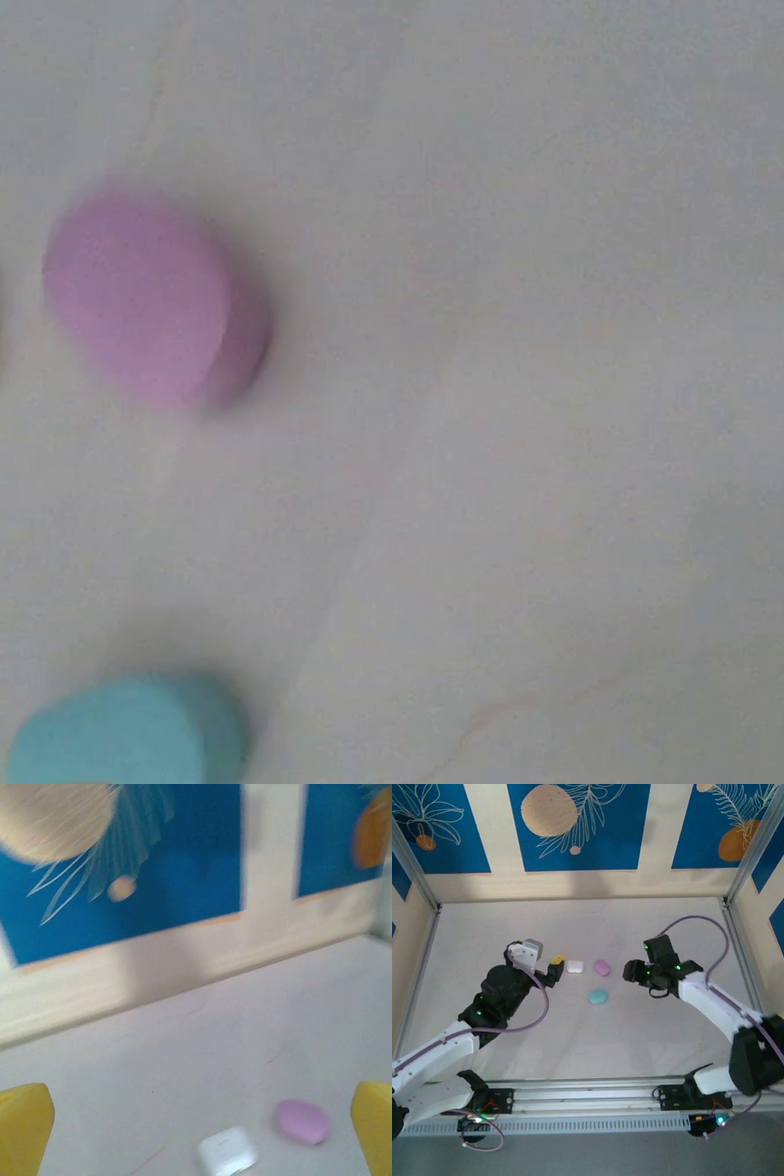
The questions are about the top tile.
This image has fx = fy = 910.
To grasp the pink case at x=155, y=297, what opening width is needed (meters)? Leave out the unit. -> 0.060
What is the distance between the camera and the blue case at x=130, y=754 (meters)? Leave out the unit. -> 0.213
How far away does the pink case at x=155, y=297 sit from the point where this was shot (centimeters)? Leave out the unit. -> 20.8
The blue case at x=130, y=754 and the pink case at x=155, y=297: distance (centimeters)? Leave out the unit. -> 10.7
